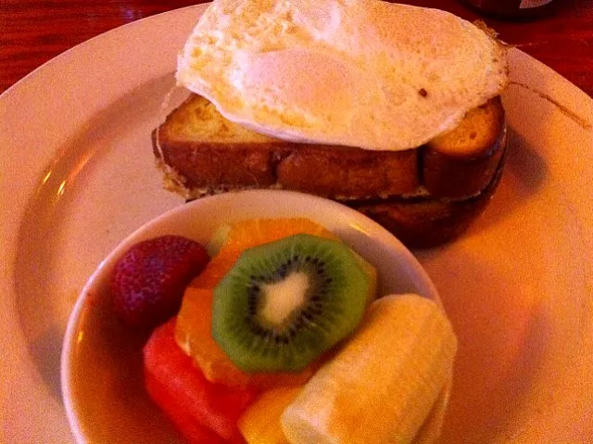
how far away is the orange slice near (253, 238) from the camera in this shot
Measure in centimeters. 26.8 cm.
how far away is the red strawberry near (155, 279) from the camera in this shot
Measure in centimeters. 25.8 cm.
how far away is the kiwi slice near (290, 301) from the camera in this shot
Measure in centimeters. 24.7 cm.
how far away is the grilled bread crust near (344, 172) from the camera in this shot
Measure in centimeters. 29.4 cm.
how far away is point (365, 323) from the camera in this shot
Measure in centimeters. 24.6 cm.
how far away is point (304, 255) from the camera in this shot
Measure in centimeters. 25.3 cm.
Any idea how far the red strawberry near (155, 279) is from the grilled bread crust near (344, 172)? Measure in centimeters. 7.4 cm.
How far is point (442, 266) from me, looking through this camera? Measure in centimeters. 30.6 cm.
